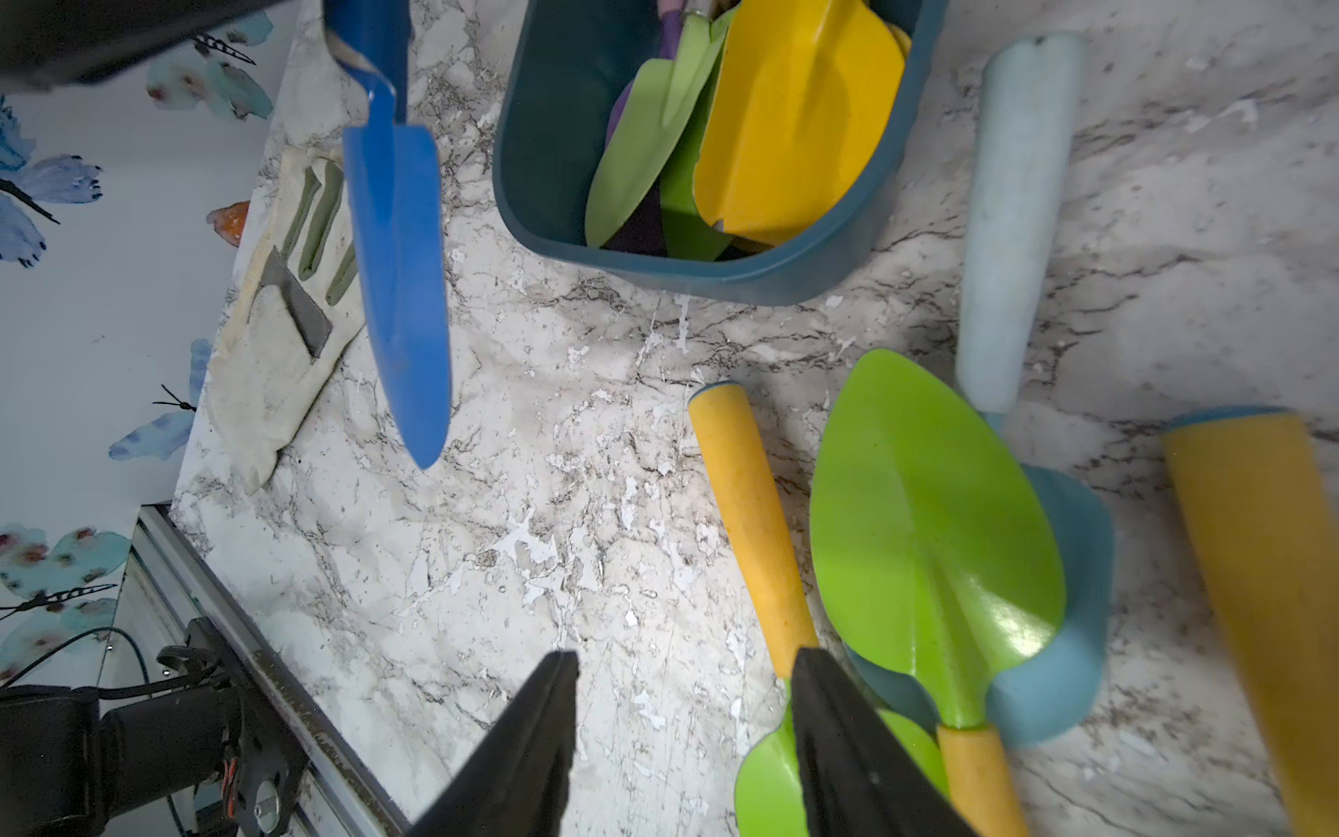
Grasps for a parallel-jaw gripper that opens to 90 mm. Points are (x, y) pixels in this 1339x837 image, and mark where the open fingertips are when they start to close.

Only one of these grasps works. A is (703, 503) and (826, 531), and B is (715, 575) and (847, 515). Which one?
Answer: B

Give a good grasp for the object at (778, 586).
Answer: [[718, 564], [837, 510]]

